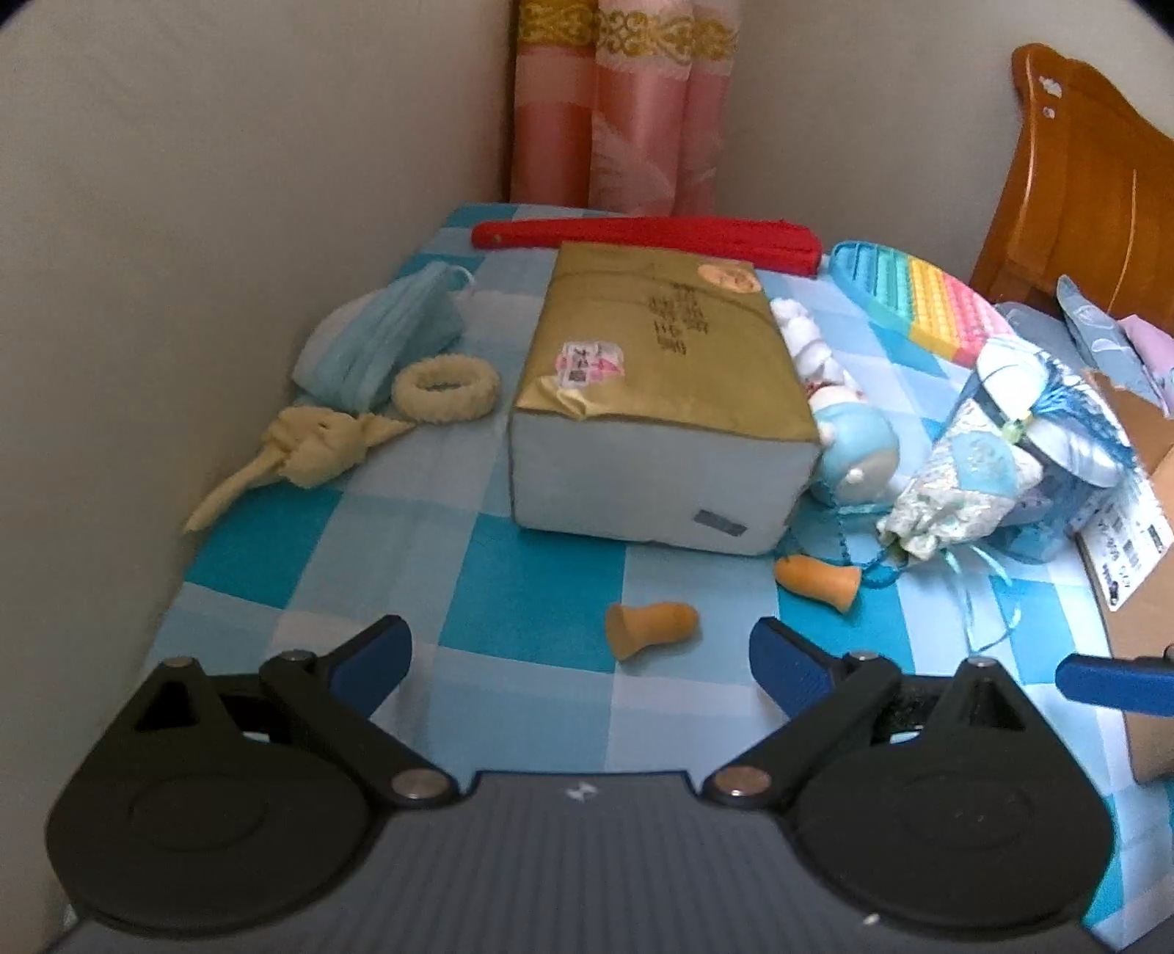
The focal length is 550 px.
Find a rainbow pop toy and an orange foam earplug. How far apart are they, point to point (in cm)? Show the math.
Rainbow pop toy: at (899, 289), depth ≈ 39.0 cm
Orange foam earplug: at (633, 627), depth ≈ 16.3 cm
Difference across the image ≈ 33.7 cm
Depth difference = 39.0 − 16.3 = 22.7 cm
Total distance = √(difference across the image² + depth difference²) = √(33.7² + 22.7²) = 40.6 cm
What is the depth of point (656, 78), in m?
0.393
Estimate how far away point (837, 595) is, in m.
0.176
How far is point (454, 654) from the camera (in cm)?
16.3
